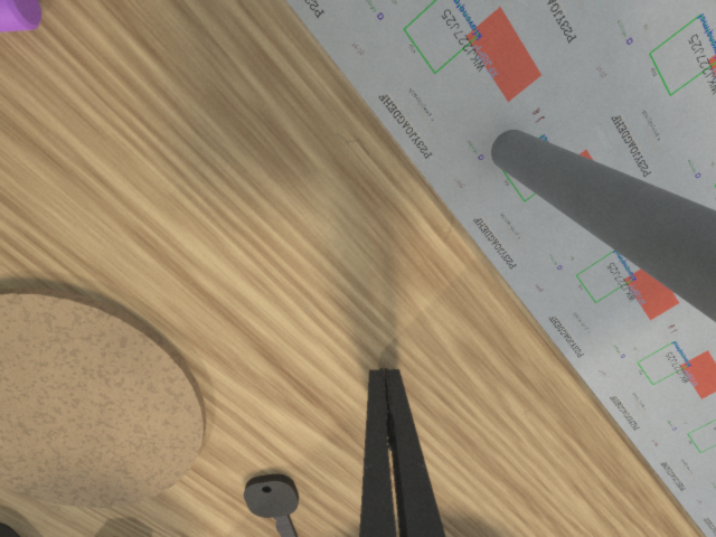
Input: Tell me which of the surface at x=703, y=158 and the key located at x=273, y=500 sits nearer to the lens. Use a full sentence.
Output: For the surface at x=703, y=158 versus the key located at x=273, y=500, closer to the camera is the key located at x=273, y=500.
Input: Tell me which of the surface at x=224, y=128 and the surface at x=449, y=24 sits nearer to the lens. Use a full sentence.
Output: Of the surface at x=449, y=24 and the surface at x=224, y=128, the one nearer the lens is the surface at x=224, y=128.
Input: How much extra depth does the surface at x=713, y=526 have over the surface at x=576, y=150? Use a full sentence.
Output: Compared with the surface at x=576, y=150, the surface at x=713, y=526 is farther from the lens by 576 mm.
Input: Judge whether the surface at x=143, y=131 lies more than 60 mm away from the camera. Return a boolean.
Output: true
